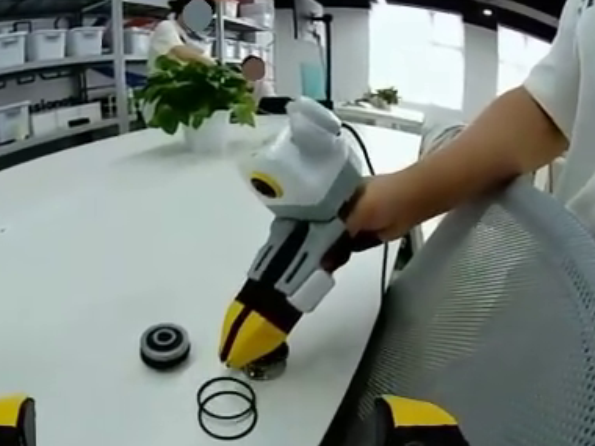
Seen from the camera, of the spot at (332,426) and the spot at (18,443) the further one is the spot at (332,426).
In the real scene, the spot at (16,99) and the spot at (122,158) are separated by 2085 mm, point to point.
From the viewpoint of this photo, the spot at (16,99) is 1815 mm away.
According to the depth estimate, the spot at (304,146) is 229 mm from the camera.
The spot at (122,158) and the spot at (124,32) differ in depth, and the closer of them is the spot at (122,158).
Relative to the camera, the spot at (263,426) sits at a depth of 207 mm.
